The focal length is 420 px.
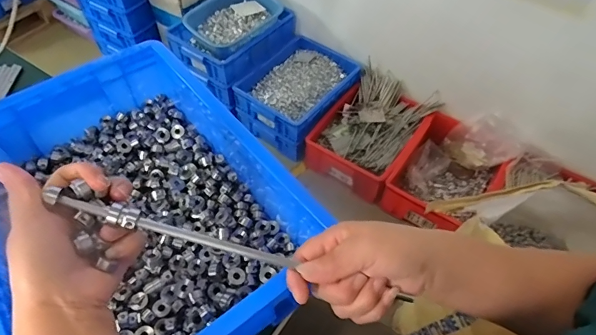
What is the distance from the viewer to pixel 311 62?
172.0 centimetres

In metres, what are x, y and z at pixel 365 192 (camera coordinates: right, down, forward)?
(0.227, 0.083, 1.411)

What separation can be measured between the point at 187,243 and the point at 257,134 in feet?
3.70

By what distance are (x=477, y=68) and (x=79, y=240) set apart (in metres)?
1.31

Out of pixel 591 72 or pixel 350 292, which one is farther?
pixel 591 72

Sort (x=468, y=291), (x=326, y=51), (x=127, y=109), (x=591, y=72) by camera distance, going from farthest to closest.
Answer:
(x=326, y=51), (x=591, y=72), (x=127, y=109), (x=468, y=291)

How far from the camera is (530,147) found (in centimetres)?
138.9

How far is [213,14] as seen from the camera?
1659mm

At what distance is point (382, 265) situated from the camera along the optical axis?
34.0 cm

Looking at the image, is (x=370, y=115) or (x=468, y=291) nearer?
(x=468, y=291)

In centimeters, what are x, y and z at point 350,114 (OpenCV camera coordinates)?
(19.4, -19.9, 155.5)

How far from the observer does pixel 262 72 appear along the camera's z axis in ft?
5.48

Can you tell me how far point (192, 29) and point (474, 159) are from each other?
3.656 ft

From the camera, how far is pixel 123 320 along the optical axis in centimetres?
44.0

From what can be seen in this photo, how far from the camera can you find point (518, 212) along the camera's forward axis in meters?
0.97

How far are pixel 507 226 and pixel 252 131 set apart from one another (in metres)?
0.96

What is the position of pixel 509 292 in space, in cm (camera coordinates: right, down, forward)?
(18.8, 11.1, 37.2)

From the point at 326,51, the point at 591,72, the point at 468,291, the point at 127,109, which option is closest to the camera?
the point at 468,291

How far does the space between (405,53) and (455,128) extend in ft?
1.10

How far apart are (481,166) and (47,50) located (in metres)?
2.26

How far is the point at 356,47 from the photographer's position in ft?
5.82

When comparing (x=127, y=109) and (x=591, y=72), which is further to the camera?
(x=591, y=72)

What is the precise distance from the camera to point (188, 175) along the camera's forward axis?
54.1 cm
